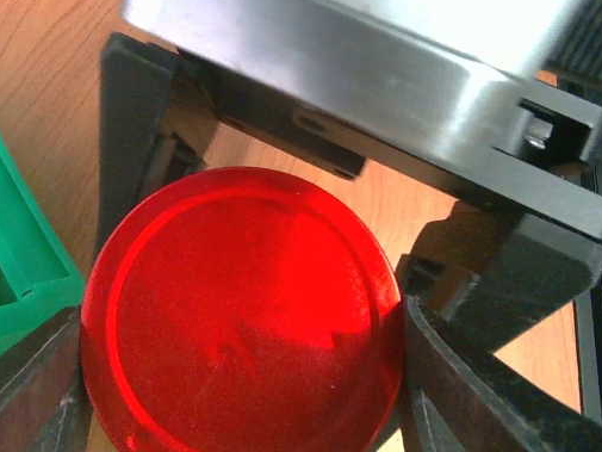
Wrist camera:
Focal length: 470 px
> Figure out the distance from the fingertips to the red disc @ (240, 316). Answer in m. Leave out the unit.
0.012
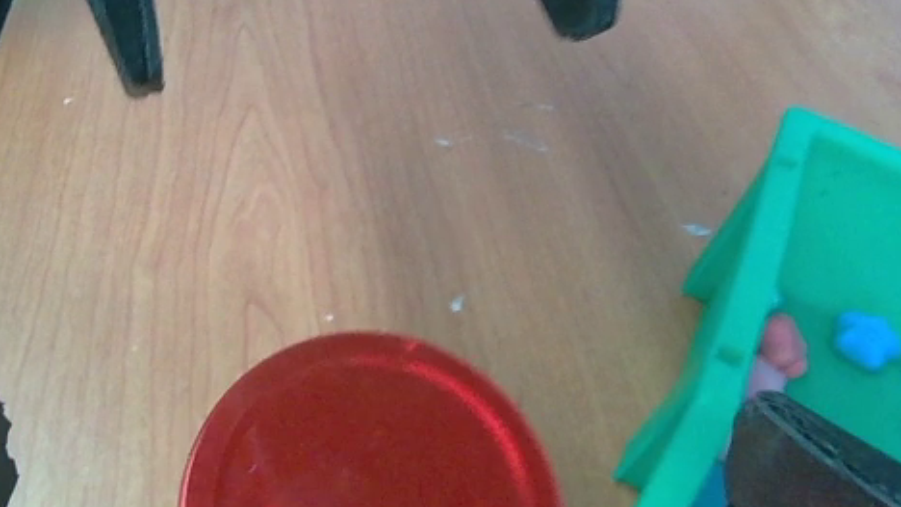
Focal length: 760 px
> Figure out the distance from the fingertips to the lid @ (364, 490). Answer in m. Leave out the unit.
0.033
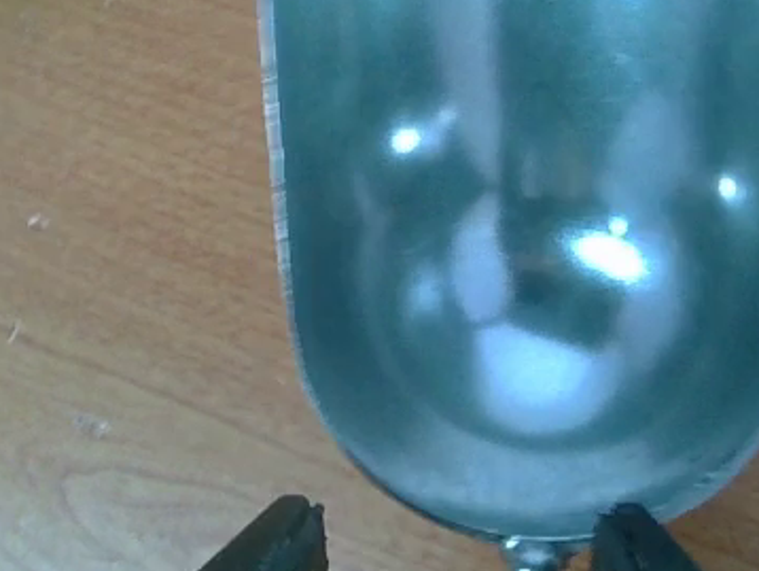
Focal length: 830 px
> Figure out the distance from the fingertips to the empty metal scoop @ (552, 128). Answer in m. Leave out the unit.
0.057
